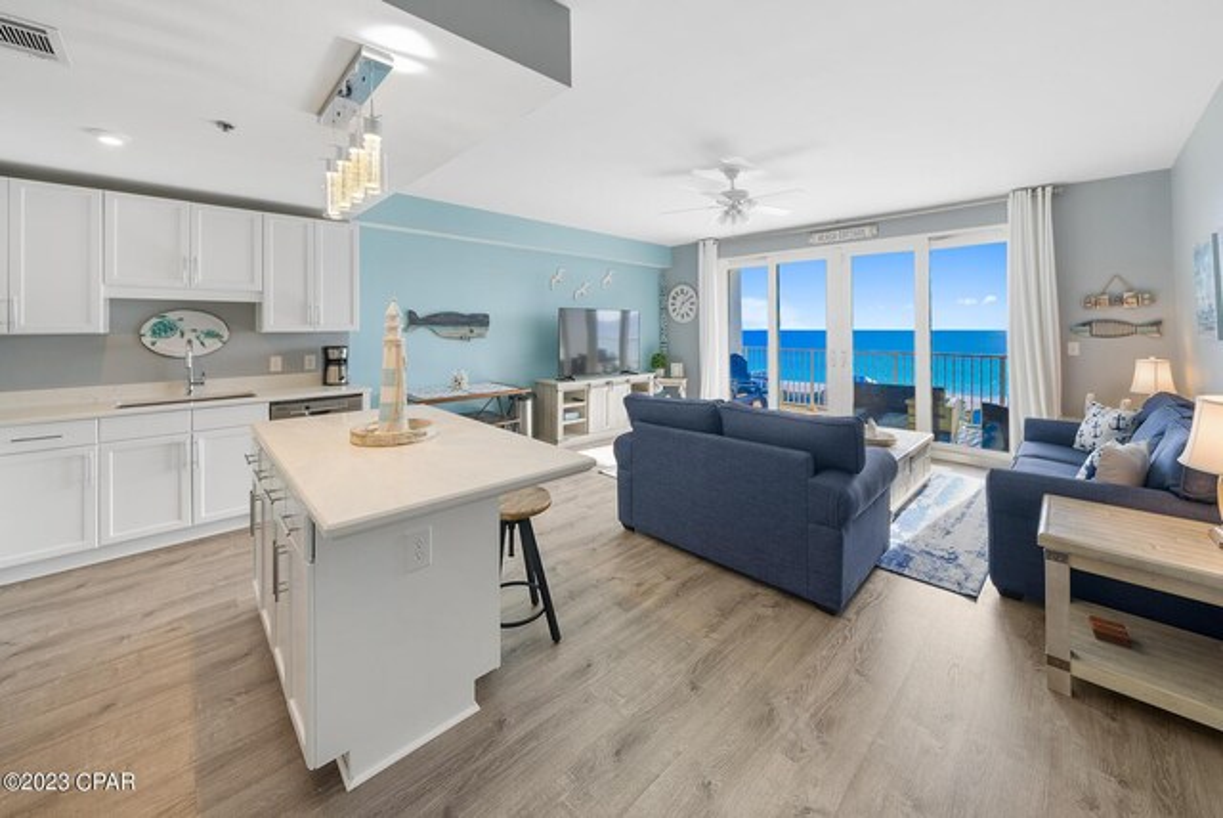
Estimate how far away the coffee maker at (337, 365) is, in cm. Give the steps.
Edges: (335, 345), (335, 386)
Real span ≈ 32.9 cm
Span in the image = 386 - 345 = 41 px
Focal length ≈ 500 px
Depth = focal length · real span / span in the image = 500 · 32.9 / 41 = 401.2 cm
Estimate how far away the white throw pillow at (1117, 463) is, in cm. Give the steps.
Edges: (1085, 459), (1149, 466)
Real span ≈ 28.1 cm
Span in the image = √((1149 - 1085)² + (466 - 459)²) = 64 px
Depth = focal length · real span / span in the image = 500 · 28.1 / 64 = 219.5 cm
